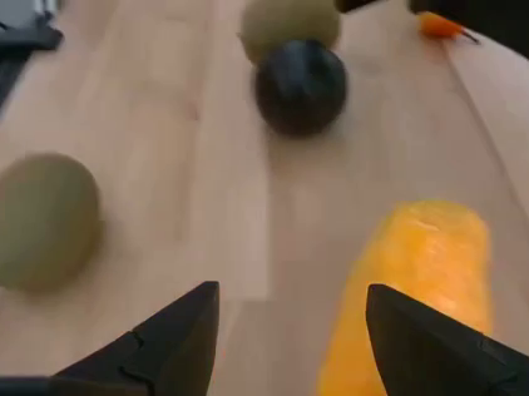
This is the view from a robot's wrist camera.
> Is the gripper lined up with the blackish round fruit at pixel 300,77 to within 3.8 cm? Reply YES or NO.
NO
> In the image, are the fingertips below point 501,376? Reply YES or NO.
NO
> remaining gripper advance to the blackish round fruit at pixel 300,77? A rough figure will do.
approx. 15 cm
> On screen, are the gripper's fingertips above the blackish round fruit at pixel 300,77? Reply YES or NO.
NO
